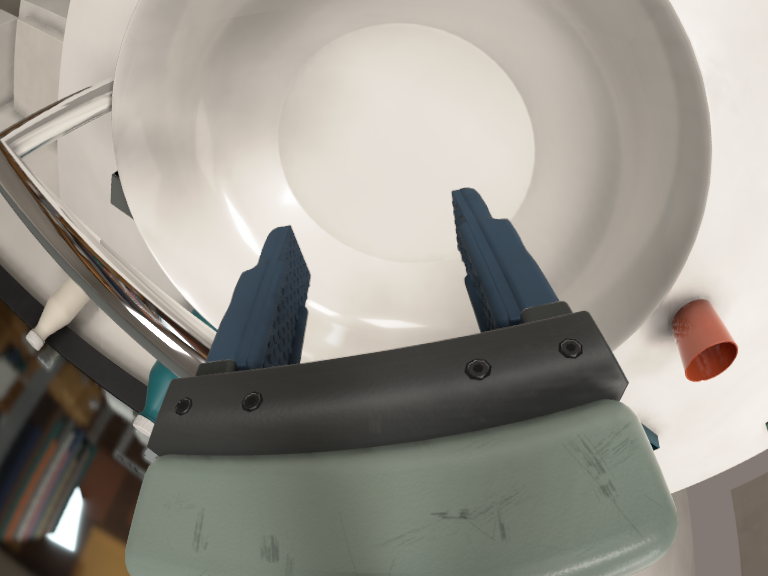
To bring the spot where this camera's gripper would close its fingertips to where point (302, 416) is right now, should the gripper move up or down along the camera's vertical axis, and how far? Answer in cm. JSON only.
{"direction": "down", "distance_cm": 4.5}

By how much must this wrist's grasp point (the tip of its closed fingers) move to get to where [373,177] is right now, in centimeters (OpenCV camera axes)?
(-0.7, -8.0, 17.4)

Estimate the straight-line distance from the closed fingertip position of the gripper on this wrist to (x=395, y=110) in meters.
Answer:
0.179

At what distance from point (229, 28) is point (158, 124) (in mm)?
99

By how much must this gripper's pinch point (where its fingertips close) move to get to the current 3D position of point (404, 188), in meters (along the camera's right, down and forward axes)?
(0.022, -0.070, 0.175)

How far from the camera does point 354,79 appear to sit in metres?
0.267

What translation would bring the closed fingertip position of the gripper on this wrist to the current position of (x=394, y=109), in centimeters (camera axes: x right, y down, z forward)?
(1.2, -12.7, 12.7)

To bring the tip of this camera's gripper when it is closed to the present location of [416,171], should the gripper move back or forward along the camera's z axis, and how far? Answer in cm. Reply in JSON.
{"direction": "forward", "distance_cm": 16.1}

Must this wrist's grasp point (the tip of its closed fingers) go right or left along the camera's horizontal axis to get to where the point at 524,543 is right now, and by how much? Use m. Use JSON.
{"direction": "right", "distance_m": 0.021}

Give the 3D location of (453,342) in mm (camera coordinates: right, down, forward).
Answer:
(13, 10, 67)

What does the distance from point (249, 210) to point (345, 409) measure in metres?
0.335

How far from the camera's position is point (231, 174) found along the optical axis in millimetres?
324

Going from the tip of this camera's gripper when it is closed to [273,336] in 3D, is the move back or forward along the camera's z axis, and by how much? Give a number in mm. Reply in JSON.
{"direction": "back", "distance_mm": 42}

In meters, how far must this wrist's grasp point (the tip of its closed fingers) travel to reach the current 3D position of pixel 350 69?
0.193

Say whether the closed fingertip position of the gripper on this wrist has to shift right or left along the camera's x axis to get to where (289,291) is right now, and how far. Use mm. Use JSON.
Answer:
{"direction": "left", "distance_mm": 31}

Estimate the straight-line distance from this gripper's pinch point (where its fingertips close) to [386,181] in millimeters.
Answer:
190

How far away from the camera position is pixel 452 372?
0.203ft

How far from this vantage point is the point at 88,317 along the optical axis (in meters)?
0.550

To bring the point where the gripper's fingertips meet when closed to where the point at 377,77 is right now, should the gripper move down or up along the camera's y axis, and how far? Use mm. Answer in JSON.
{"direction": "up", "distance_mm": 149}

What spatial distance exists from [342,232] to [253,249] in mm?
98
